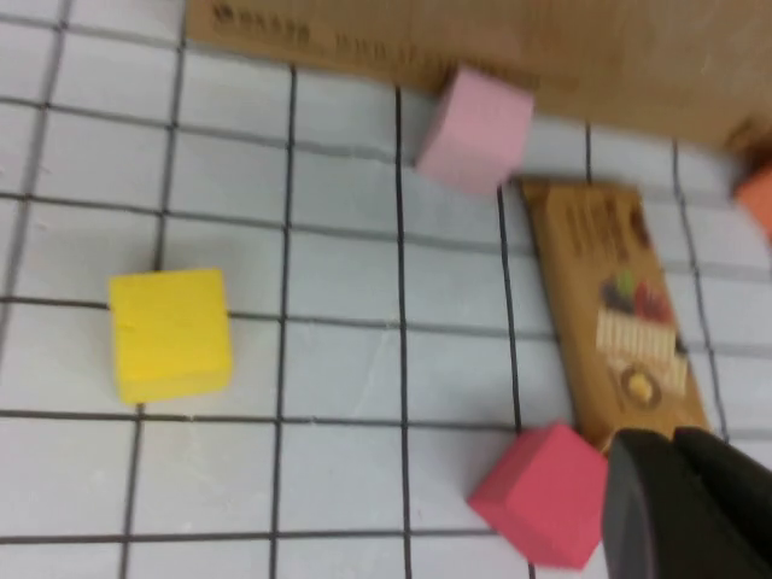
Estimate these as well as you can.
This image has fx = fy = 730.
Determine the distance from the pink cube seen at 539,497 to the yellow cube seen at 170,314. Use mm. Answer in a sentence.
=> In the real scene, the pink cube seen at 539,497 and the yellow cube seen at 170,314 are separated by 144 mm, point to point.
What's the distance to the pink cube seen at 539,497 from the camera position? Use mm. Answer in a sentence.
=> The pink cube seen at 539,497 has a depth from the camera of 260 mm.
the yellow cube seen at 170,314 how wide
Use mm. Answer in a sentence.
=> The yellow cube seen at 170,314 is approximately 36 mm in width.
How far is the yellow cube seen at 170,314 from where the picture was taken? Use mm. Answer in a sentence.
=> The camera's distance to the yellow cube seen at 170,314 comes out to 247 mm.
